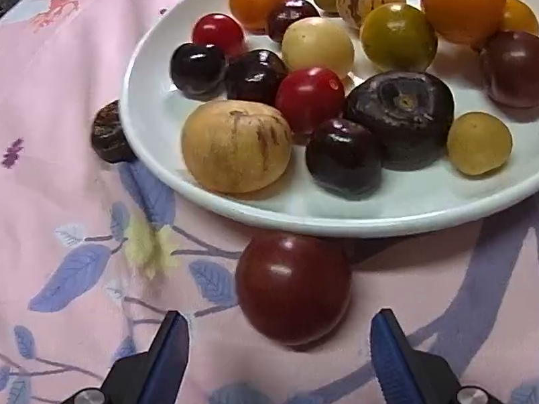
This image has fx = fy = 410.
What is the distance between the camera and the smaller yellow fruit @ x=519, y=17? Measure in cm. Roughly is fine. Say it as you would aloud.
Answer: Seventeen centimetres.
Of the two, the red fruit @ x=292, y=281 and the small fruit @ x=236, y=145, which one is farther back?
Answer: The small fruit.
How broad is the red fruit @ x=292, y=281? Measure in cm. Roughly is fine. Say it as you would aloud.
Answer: Four centimetres.
